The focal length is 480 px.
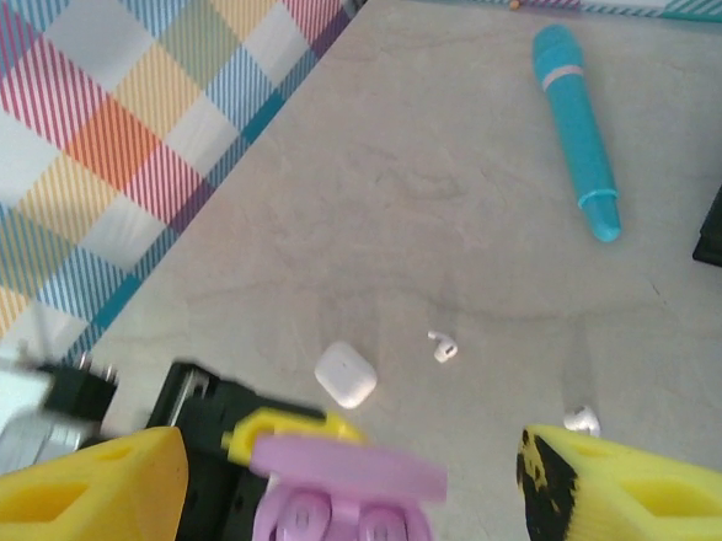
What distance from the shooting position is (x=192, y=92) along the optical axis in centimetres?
63.6

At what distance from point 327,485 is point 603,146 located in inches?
15.77

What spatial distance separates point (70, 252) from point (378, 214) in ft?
1.320

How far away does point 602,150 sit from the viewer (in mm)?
419

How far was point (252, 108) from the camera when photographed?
712 mm

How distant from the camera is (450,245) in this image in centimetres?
46.9

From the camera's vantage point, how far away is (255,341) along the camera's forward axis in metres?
0.516

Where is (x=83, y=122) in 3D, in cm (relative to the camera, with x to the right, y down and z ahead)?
(-32.8, -17.5, 55.3)

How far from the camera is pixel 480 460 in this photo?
0.376 metres

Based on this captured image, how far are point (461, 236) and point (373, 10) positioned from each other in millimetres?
416

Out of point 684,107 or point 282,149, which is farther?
point 282,149

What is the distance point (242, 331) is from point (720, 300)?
1.409 feet

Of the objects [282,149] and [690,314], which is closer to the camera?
[690,314]

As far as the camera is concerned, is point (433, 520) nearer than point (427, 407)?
Yes

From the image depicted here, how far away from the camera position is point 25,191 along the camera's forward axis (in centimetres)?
53.8

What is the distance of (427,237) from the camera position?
1.589 feet

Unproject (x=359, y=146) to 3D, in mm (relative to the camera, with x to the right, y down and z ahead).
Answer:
(-2, -148, 579)

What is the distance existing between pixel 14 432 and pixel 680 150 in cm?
49.1

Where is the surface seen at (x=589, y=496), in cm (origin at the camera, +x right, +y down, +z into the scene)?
(3.2, 3.1, 6.7)

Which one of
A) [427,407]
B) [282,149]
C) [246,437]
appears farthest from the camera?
[282,149]

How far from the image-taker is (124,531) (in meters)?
0.069

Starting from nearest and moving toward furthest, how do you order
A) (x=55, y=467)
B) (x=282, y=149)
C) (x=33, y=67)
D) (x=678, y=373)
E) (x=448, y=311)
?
(x=55, y=467) → (x=678, y=373) → (x=448, y=311) → (x=33, y=67) → (x=282, y=149)

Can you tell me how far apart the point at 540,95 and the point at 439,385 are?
31.7 centimetres
